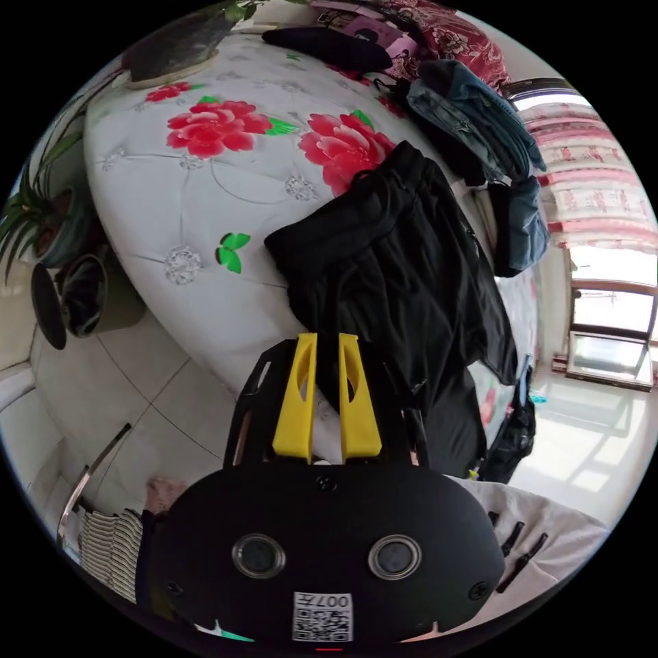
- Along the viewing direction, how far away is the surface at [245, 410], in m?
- Close to 0.072 meters.
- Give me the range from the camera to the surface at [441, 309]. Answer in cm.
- The camera is 24.7 centimeters from the surface at [441, 309].
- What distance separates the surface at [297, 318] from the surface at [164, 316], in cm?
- approx 11.7 centimeters
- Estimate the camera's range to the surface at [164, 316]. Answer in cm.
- About 12.5 centimeters from the camera.
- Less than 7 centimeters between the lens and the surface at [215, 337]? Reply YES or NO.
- NO
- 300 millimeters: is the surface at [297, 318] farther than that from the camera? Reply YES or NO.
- NO
